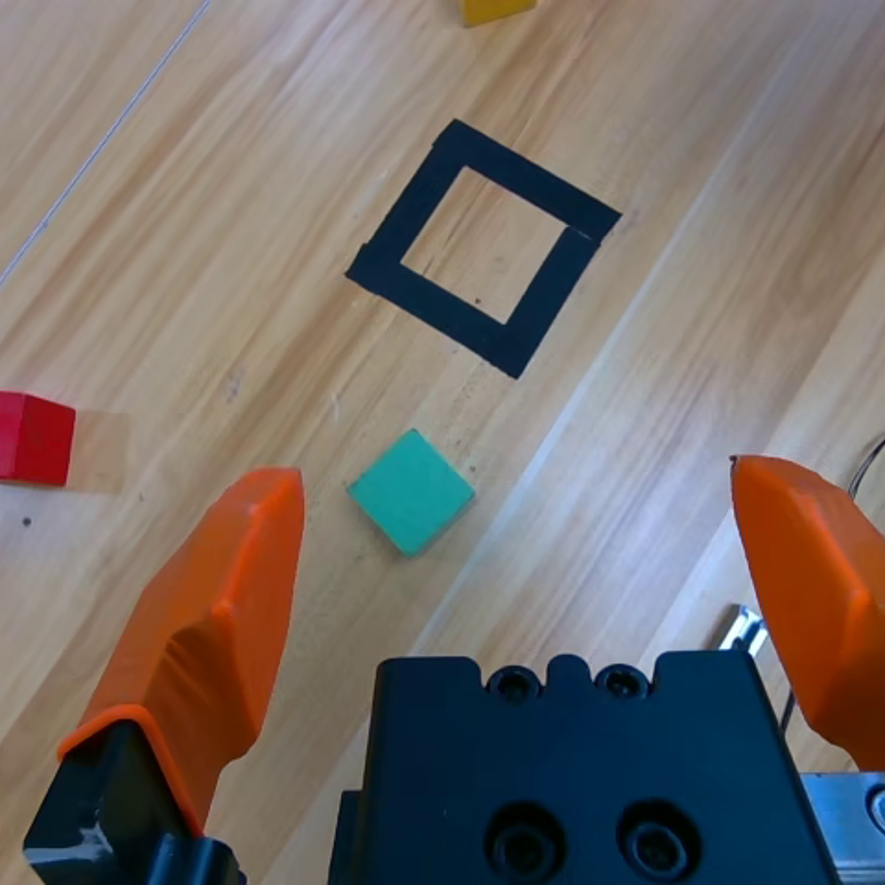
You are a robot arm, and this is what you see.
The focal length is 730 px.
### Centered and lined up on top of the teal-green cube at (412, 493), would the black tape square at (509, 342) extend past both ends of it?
yes

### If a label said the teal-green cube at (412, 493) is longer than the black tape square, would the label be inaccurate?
yes

